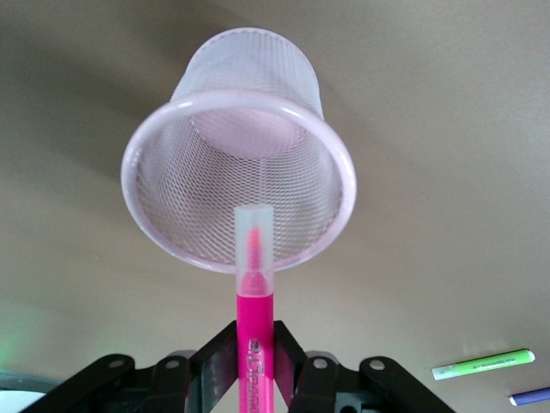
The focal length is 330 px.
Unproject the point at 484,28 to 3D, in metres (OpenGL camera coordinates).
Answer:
(0.112, 0.098, -0.178)

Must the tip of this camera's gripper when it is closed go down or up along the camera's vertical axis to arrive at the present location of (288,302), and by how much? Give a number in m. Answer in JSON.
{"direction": "down", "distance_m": 0.035}

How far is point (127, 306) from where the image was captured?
1.156 ft

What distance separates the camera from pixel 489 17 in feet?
0.57

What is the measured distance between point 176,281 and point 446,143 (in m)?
0.26

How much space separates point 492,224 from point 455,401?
0.46m

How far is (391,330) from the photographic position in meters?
0.40

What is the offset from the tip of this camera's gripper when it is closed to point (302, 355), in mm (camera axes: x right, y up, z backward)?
(19, 9, 44)

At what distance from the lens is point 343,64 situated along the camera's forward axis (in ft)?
0.62

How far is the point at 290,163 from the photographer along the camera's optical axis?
204 millimetres

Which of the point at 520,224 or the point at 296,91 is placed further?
the point at 520,224

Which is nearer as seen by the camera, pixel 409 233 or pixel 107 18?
pixel 107 18

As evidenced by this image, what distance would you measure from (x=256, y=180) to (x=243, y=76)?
9.3 cm

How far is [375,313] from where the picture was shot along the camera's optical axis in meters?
0.37

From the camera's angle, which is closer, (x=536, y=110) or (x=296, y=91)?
(x=296, y=91)

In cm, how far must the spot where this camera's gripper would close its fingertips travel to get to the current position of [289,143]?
11.7

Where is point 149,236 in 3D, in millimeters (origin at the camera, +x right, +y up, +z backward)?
(-54, -11, -140)

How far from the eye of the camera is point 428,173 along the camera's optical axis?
0.796 feet

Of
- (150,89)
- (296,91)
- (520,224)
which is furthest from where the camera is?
(520,224)

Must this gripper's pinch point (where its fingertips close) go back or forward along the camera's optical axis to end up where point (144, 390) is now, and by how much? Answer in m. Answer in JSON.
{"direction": "back", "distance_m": 0.062}

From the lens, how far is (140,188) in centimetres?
13.0

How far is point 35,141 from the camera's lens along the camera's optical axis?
217 millimetres

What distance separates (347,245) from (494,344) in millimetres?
299

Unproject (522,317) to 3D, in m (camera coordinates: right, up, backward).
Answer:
(0.285, -0.125, -0.385)

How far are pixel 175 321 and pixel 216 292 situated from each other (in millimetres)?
76

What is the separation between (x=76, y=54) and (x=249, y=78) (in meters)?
0.13

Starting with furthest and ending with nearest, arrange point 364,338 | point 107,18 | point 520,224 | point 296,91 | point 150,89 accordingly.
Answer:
point 364,338, point 520,224, point 150,89, point 107,18, point 296,91
